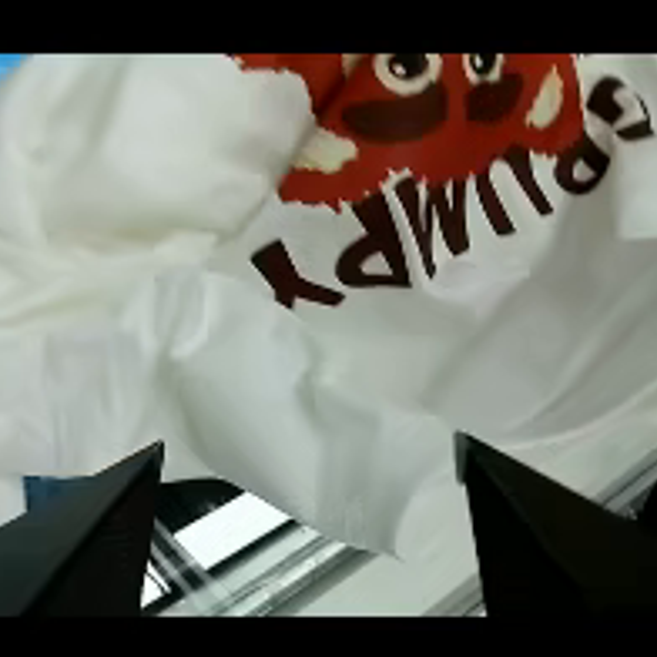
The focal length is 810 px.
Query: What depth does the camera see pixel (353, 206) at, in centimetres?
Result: Looks like 44.8 cm.
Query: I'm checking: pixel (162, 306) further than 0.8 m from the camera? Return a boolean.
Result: False
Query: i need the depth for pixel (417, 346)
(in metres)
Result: 0.494 m or so.
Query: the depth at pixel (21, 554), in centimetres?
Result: 8.0 cm, roughly.
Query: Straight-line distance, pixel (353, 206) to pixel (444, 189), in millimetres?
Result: Around 58 mm, point to point.
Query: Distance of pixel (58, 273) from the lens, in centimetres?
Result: The depth is 35.9 cm.
